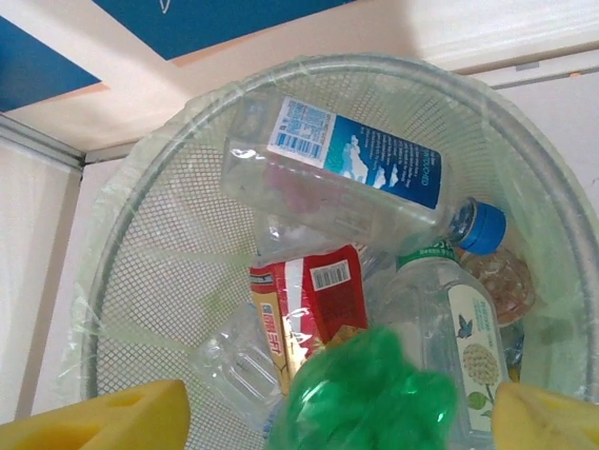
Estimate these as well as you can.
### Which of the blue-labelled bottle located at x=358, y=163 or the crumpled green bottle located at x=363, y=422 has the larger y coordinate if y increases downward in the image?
The crumpled green bottle

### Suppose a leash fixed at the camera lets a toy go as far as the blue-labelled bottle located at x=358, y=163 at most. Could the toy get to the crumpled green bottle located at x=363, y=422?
Yes

